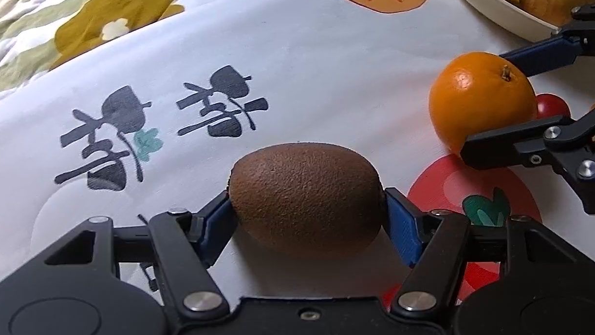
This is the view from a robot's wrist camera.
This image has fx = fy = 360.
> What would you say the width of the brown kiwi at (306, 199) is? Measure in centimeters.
5.8
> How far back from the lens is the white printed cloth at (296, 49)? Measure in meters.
0.231
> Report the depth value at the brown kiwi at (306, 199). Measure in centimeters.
12.6
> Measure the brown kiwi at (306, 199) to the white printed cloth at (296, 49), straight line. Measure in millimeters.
128
